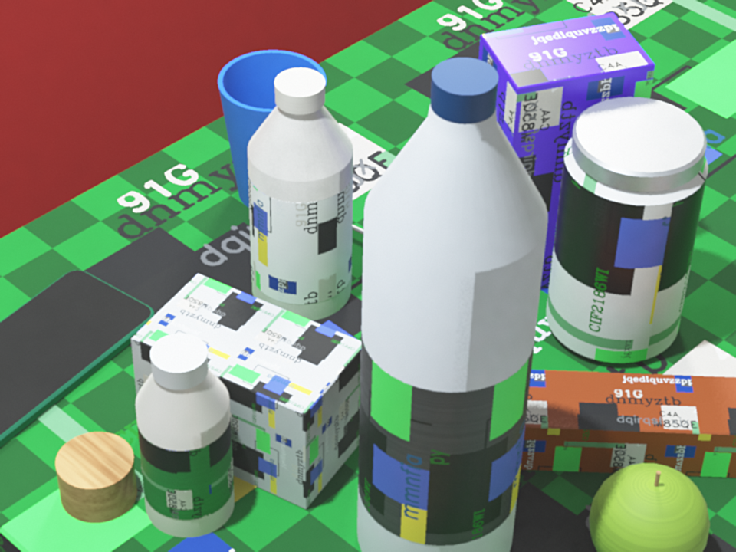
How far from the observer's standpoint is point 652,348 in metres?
1.075

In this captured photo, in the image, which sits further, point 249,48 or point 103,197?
point 249,48

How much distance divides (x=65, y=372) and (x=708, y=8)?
25.22 inches

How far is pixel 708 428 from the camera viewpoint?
0.991m

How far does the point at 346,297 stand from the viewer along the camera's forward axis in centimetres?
112.0

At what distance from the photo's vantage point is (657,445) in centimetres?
99.6

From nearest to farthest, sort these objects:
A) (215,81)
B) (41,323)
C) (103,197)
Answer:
(41,323) → (103,197) → (215,81)

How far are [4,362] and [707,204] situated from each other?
1.625 feet

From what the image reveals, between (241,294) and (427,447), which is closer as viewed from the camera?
(427,447)

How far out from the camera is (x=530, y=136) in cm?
104.6

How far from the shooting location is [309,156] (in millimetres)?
1032

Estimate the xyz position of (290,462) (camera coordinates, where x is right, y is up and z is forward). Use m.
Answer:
(-0.043, -0.105, 0.968)

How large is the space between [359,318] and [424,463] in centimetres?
24.6

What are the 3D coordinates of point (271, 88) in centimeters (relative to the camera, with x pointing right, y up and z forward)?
(-6.6, 12.9, 118.8)

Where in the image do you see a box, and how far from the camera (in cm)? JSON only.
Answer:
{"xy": [269, 384], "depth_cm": 95.3}

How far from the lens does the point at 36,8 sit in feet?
4.558

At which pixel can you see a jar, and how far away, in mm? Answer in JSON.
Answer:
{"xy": [625, 228], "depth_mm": 1006}

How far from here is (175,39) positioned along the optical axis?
1528 mm

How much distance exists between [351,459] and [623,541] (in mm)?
179
